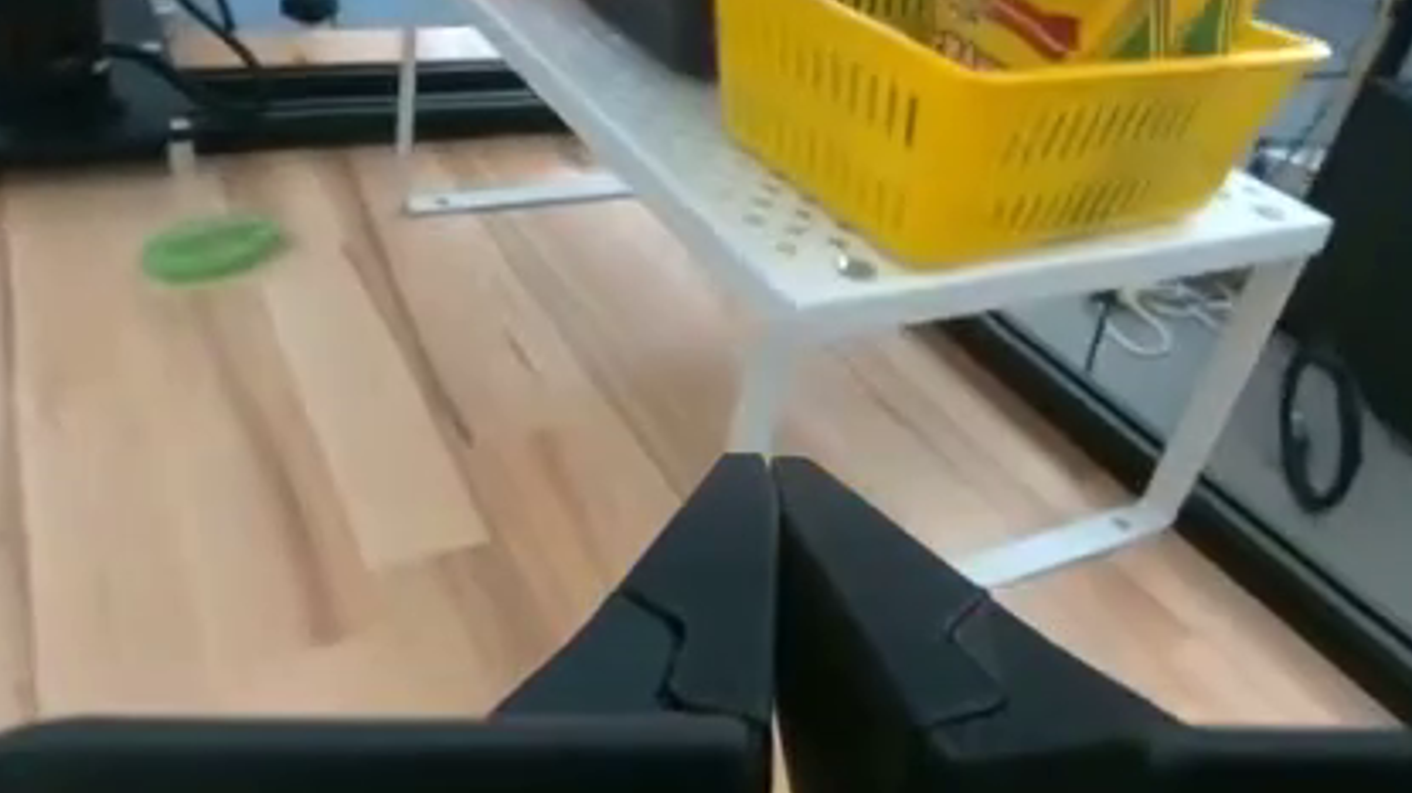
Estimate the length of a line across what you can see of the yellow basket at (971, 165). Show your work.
True size: about 15.3 cm
Opposite edges: (719, 60), (1224, 174)
Size in the image = sqrt((1224 - 719)^2 + (174 - 60)^2) = 518 px
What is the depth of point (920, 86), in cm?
25.4
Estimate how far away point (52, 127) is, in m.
0.52
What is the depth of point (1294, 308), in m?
2.35
